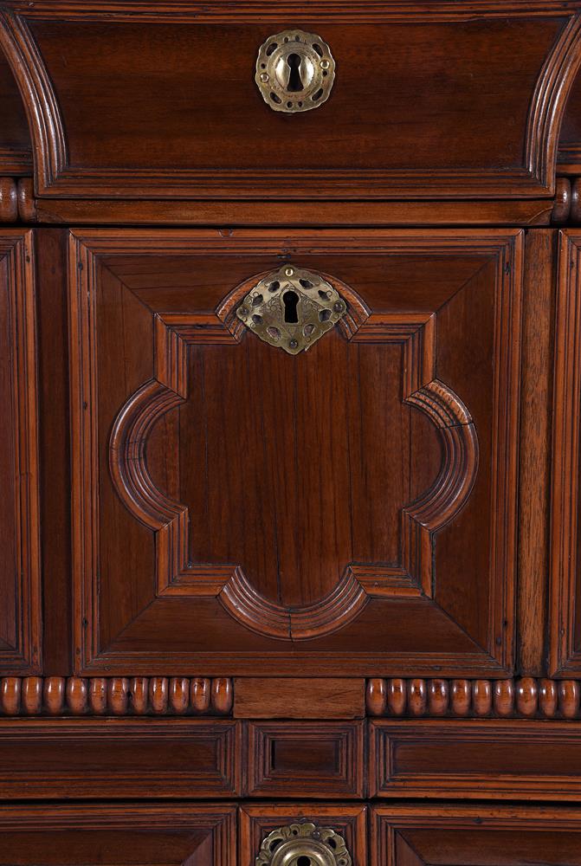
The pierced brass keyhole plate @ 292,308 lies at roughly 0.661 meters from the camera.
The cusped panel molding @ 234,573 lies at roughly 0.667 meters from the camera.
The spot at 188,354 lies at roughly 0.661 meters from the camera.
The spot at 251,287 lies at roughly 0.654 meters from the camera.
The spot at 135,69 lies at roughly 0.618 meters from the camera.
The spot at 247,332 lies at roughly 0.660 meters from the camera.
